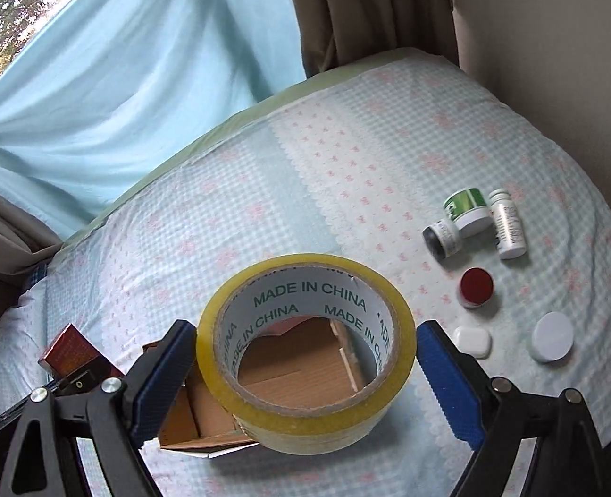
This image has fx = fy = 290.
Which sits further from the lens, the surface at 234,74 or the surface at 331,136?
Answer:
The surface at 234,74 is further away.
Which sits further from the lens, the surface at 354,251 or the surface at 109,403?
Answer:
The surface at 354,251 is further away.
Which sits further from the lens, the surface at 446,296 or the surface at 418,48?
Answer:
The surface at 418,48 is further away.
